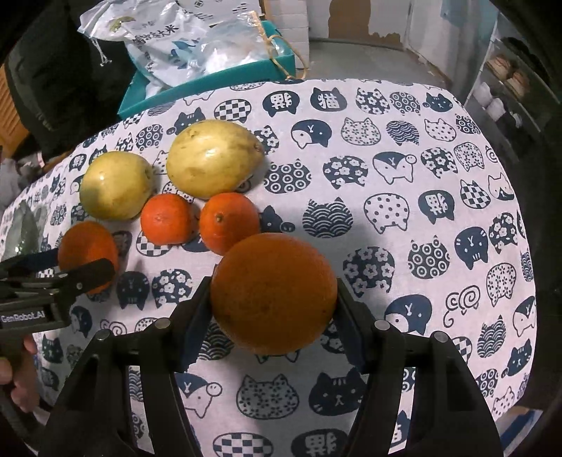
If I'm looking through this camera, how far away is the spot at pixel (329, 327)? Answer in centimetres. about 13.6 centimetres
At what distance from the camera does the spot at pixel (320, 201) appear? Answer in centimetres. about 17.5 centimetres
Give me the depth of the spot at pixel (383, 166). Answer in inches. about 6.9 inches
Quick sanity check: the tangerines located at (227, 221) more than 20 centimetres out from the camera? no
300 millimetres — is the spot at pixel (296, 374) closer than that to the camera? yes
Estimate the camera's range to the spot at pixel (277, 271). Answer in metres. about 0.090 metres
